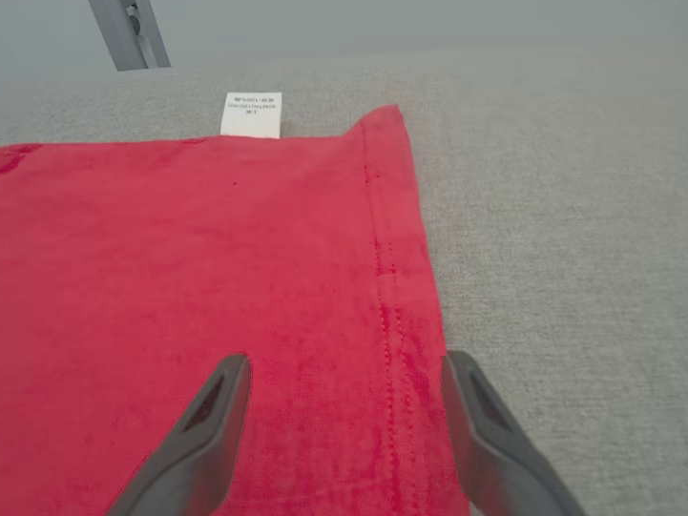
[INFO] pixel (462, 381) depth: 9 cm
[INFO] pixel (80, 292) z-depth: 15 cm
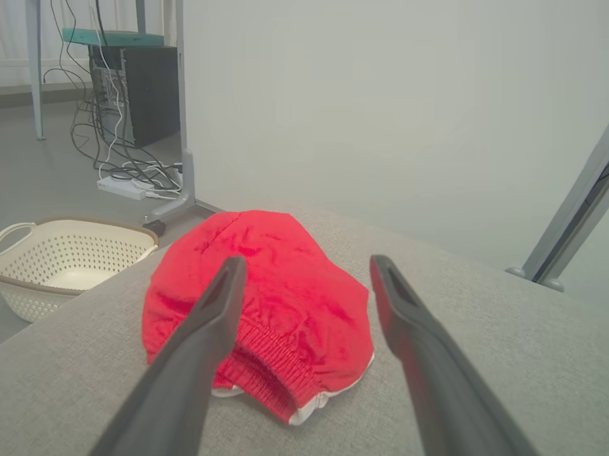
[INFO] pixel (362, 79) depth: 67 cm
[INFO] pixel (442, 243) z-depth: 71 cm
